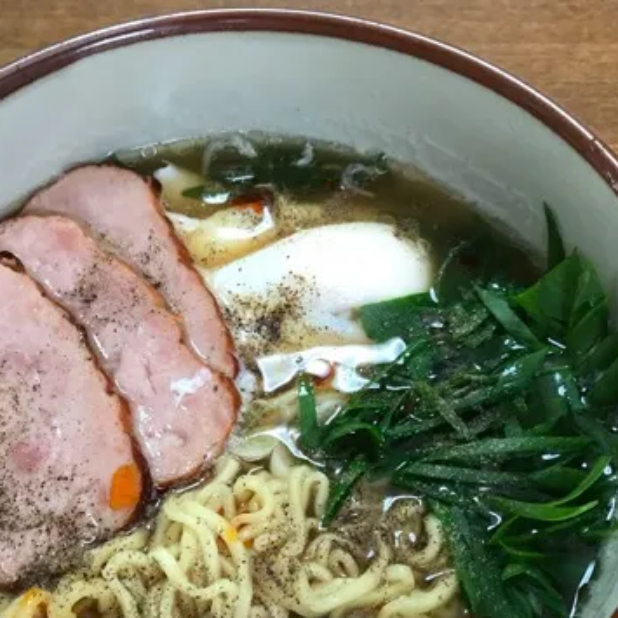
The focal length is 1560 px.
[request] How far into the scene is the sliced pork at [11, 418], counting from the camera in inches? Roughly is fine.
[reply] 13in
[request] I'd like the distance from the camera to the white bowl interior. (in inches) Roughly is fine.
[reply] 14in
